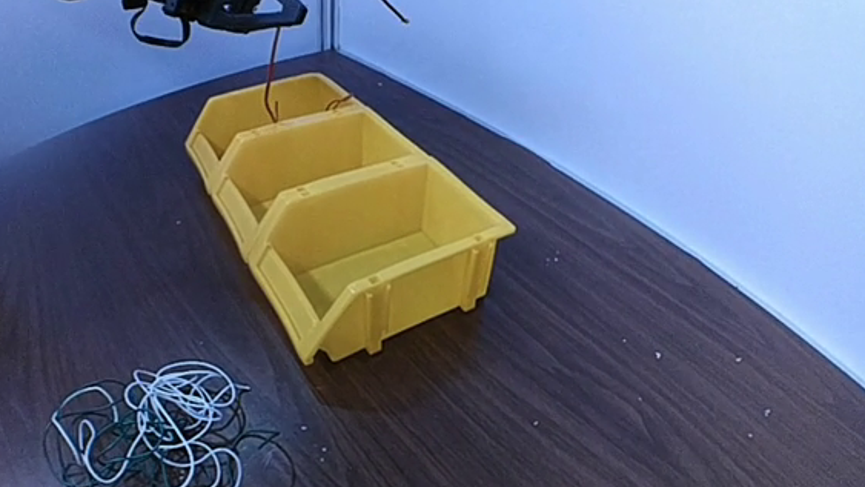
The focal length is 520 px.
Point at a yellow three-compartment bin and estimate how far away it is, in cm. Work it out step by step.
Position in the image: (364, 241)
Edge pixels: (243, 256), (428, 157)
Size in pixels = √((428 − 243)² + (256 − 157)²) = 210 px
Actual size ≈ 18.1 cm
Depth = focal length × actual size / size in pixels = 520 × 18.1 / 210 = 44.8 cm
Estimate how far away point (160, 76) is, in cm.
71.4
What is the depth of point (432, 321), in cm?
42.1
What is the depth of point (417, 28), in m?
0.731
